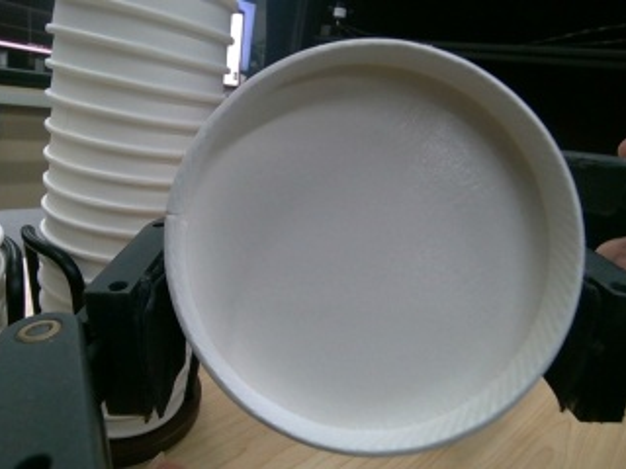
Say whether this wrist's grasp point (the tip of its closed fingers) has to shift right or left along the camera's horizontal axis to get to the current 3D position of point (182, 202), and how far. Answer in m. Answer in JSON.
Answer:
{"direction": "left", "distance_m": 0.029}

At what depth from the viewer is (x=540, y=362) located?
70 mm

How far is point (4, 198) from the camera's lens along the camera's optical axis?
137.1 cm

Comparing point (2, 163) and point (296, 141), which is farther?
point (2, 163)

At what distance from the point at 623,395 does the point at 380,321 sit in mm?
44

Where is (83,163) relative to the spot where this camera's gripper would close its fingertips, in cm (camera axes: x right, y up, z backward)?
(-11.2, 4.0, -7.8)

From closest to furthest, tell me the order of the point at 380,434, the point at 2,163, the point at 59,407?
1. the point at 59,407
2. the point at 380,434
3. the point at 2,163

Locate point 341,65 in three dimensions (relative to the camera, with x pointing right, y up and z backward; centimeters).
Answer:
(0.5, 3.0, -7.5)

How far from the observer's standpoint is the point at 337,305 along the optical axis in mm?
80

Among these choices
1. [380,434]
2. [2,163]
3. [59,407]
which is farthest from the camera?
[2,163]

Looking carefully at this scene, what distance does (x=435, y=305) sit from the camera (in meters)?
0.079

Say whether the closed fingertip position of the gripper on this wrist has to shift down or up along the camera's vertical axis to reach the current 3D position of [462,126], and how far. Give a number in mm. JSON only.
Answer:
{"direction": "up", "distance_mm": 27}

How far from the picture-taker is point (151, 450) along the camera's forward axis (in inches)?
9.75

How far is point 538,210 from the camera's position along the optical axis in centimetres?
7.8

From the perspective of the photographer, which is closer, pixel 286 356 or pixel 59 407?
pixel 59 407

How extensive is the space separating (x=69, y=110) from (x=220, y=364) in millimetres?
168

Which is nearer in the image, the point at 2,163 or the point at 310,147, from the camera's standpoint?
the point at 310,147

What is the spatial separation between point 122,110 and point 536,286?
0.579 ft

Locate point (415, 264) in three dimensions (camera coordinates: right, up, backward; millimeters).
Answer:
(19, -6, -80)

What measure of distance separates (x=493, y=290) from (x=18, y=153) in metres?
1.648

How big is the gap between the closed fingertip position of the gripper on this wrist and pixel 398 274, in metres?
0.035

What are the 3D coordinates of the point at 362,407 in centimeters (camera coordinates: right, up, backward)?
(0.9, -3.1, -7.6)

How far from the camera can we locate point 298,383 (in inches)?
3.02

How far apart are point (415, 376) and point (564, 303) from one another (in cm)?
2.8

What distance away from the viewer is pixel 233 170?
0.254 ft

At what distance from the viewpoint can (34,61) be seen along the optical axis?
5.177ft

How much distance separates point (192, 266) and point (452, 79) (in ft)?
0.187
